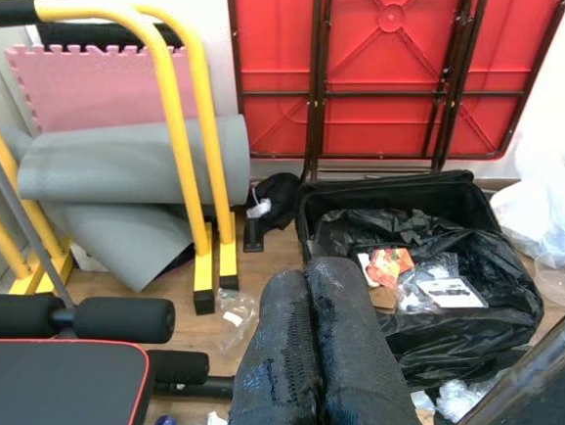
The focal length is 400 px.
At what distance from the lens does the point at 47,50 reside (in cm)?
112.6

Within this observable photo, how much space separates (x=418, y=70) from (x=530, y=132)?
1.451 feet

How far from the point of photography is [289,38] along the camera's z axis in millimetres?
1060

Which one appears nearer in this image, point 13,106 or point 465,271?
point 465,271

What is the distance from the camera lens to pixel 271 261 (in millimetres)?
1219

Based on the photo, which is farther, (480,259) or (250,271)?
(250,271)

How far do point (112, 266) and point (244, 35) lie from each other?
2.348 feet

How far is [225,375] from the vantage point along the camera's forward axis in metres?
0.944

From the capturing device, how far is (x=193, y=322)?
106.2cm

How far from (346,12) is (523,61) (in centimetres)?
51.1

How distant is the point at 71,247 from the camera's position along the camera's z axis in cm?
115.8

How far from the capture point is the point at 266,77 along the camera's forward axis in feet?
3.712

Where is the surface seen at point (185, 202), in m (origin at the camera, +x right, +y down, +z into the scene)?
(-0.259, -0.027, 1.061)

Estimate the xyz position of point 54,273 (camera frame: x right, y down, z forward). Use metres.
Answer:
(-0.546, 0.146, 0.950)

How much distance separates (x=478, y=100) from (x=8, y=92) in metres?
1.420

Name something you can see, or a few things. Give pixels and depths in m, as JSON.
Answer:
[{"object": "black bag", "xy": [429, 304], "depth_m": 0.892}]

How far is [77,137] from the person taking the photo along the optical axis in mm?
1059

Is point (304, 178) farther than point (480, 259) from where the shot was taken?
Yes
